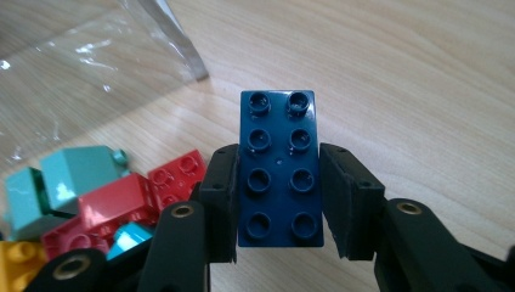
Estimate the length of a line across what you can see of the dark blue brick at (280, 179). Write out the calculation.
Real size ≈ 6.6 cm
Edge pixels: (280, 90), (280, 246)
Size in pixels = 246 - 90 = 156 px
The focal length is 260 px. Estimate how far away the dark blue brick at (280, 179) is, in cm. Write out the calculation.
Distance from the camera = focal length * real size / size in pixels = 260 * 6.6 / 156 = 11.0 cm
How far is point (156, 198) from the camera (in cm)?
14.1
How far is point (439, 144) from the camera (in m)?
0.16
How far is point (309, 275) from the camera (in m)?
0.14
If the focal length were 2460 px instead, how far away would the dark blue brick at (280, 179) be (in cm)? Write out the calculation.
Distance from the camera = focal length * real size / size in pixels = 2460 * 6.6 / 156 = 104.1 cm
